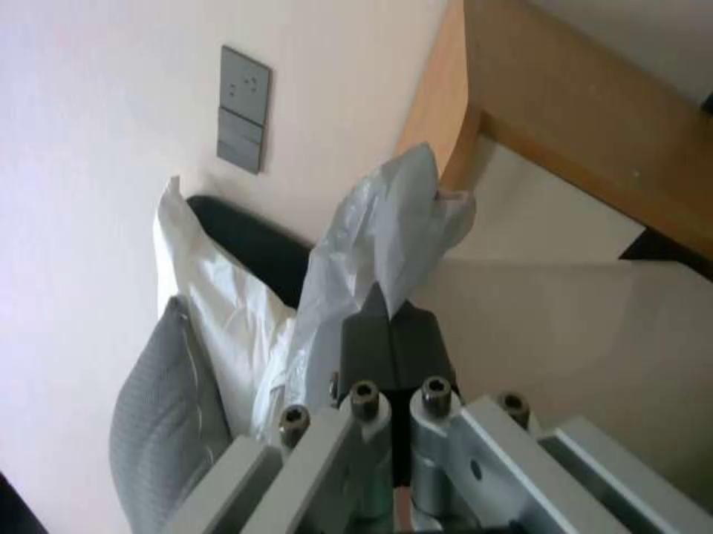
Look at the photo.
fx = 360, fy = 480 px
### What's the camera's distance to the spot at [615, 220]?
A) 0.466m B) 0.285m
B

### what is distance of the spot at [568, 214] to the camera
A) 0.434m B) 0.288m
B

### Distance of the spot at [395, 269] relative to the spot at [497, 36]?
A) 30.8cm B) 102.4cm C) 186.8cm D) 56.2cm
A

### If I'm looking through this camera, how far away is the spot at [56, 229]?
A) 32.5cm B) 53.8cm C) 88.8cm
C

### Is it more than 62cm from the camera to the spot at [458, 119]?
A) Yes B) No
B

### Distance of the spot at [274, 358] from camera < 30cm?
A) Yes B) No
B

